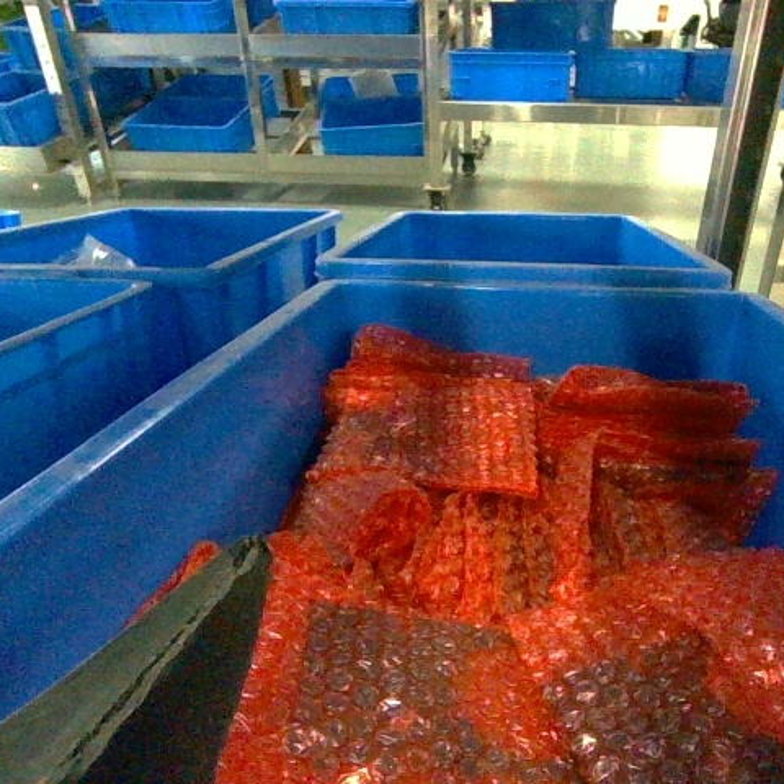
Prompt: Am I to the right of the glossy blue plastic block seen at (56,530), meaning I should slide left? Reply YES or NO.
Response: YES

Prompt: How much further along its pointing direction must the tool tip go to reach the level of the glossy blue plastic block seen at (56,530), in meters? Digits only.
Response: 0.086

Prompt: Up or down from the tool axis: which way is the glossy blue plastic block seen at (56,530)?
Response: down

